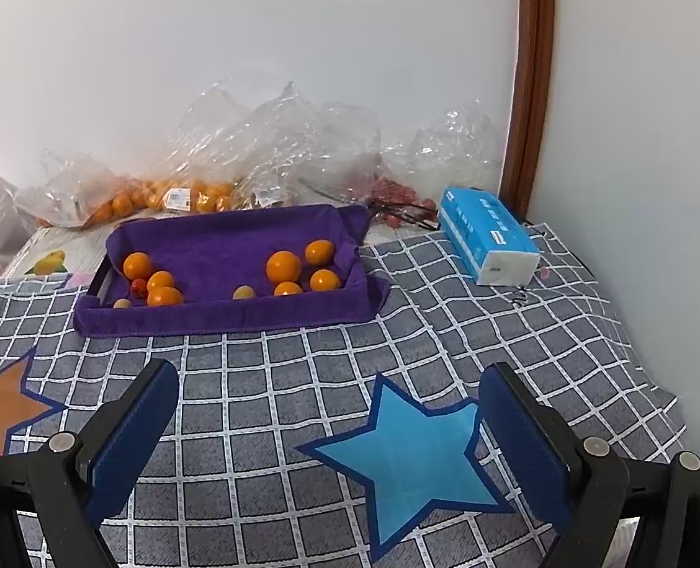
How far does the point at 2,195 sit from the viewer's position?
0.51 m

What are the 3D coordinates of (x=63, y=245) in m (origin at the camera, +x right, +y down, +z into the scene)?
(-0.482, -0.057, 0.511)

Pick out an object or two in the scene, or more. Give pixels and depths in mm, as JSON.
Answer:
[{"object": "blue tissue box", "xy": [486, 239], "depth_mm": 441}]

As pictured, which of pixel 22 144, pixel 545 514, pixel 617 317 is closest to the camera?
pixel 545 514

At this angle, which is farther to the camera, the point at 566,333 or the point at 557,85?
the point at 557,85

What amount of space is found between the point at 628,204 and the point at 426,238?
32.0 cm

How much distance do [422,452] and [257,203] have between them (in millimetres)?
446

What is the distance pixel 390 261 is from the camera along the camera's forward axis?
1.651 feet

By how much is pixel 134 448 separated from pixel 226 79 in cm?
65.4

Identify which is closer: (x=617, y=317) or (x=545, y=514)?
(x=545, y=514)

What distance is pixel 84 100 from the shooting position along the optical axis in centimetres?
53.4

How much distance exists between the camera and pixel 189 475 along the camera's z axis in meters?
0.26

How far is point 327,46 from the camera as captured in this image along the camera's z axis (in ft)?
1.85

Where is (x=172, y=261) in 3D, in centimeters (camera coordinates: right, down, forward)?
(-24.3, -2.8, 48.4)

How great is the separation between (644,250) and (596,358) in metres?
0.21

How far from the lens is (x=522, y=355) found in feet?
1.21

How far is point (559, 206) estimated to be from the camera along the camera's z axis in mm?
624

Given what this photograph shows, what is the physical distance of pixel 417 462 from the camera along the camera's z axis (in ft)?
0.93
